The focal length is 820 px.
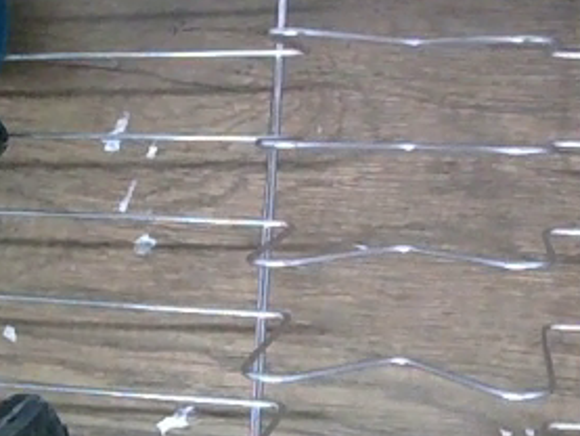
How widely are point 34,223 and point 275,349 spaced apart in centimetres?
11.0

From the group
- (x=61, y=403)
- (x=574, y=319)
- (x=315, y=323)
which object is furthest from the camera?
(x=61, y=403)

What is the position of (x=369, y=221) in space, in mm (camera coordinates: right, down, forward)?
(30, 1, 305)

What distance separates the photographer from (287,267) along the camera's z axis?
0.31 meters

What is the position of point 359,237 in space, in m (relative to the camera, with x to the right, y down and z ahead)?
(0.026, 0.007, 0.306)

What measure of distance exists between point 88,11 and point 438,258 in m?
0.18

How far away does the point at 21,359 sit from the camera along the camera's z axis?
0.33 metres

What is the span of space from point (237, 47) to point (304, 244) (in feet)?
0.27

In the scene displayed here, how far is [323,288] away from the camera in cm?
30.7

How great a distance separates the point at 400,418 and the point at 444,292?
0.05 meters

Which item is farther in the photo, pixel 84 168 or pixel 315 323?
pixel 84 168

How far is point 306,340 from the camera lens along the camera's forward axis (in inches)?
12.07

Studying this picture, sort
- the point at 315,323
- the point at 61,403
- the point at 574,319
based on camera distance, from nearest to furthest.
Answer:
the point at 574,319 < the point at 315,323 < the point at 61,403

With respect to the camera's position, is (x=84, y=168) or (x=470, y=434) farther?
(x=84, y=168)

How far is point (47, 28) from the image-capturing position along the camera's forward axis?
0.34 metres

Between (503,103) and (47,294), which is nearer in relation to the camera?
(503,103)

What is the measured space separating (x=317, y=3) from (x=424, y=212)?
0.09 m

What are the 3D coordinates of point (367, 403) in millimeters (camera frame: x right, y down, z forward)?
(28, 66, 299)

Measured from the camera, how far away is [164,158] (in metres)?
0.33

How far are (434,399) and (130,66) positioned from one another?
17.6 centimetres

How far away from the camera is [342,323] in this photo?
0.997 feet

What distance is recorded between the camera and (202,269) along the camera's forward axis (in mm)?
319

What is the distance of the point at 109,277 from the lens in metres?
0.33
